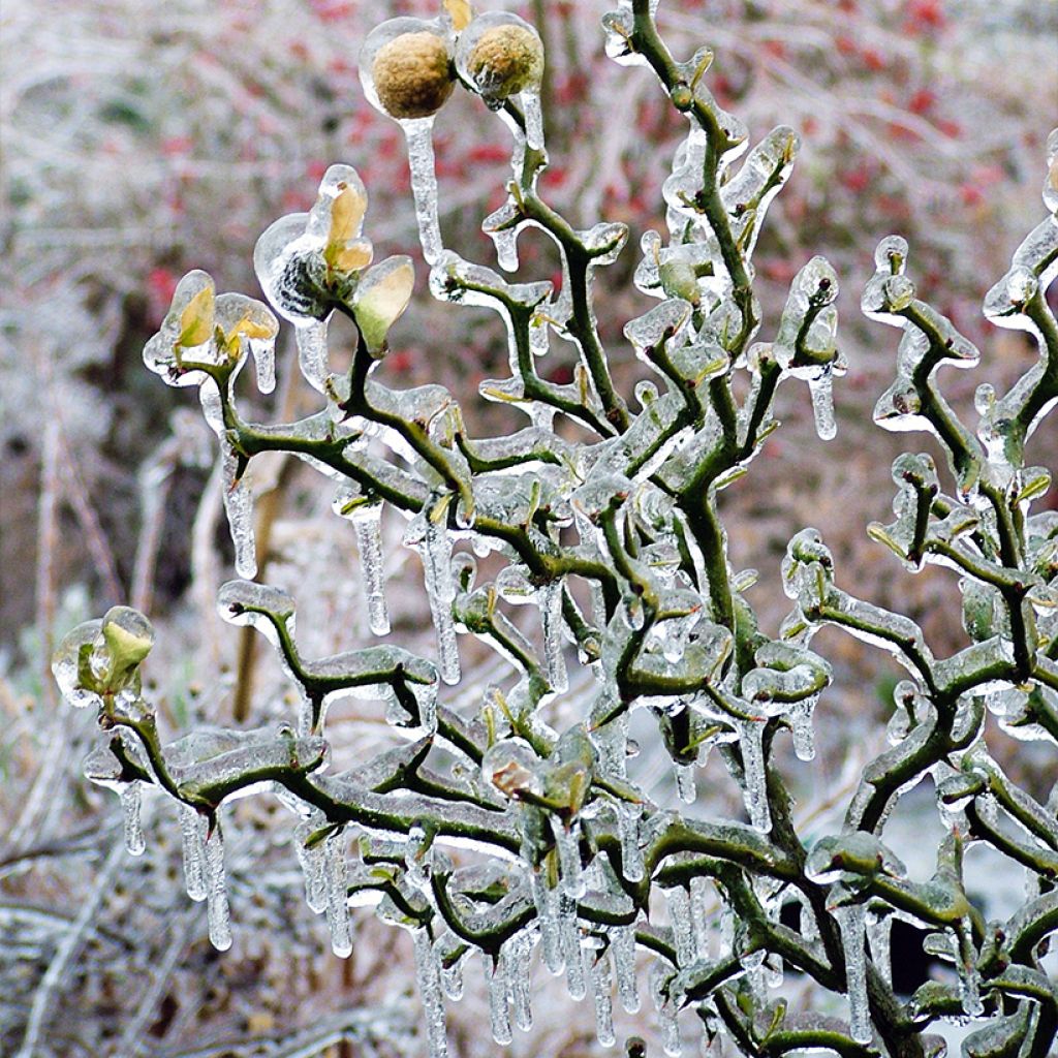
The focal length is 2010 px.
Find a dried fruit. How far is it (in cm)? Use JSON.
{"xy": [412, 75], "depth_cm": 74.2}
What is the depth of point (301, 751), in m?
0.75
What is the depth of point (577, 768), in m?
0.71
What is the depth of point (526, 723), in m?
0.82
